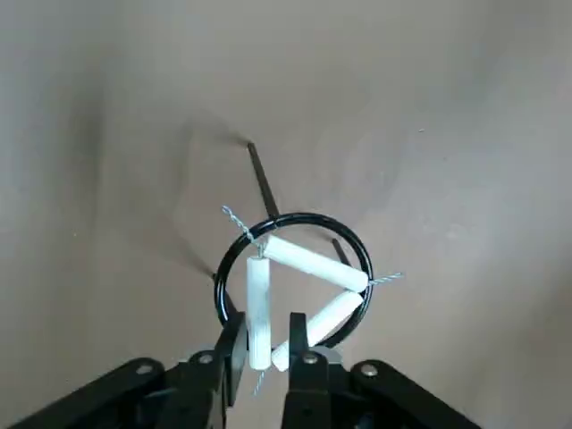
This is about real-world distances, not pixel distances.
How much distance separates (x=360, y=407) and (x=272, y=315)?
22.8 cm

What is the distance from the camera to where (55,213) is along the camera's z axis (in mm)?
261

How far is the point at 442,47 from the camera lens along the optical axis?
0.281m

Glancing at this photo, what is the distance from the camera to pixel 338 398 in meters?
0.082

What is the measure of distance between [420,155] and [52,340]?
0.351m

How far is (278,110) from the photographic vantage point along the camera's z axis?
0.889 ft

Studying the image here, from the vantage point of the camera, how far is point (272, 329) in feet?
1.066

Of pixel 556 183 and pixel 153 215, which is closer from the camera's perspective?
pixel 153 215

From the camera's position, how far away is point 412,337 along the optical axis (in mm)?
359

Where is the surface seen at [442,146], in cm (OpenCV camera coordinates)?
(13.7, -6.5, 30.5)

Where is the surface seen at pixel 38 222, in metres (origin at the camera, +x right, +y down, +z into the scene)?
(-0.189, 0.003, 0.261)

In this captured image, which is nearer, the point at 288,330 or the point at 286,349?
the point at 286,349

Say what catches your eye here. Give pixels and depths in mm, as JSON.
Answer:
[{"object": "clay triangle", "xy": [300, 290], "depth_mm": 319}]

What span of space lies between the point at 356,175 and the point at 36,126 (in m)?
0.245

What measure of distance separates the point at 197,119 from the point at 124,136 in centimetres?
5.4

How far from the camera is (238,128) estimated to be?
0.882 ft

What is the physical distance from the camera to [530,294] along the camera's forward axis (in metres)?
0.373
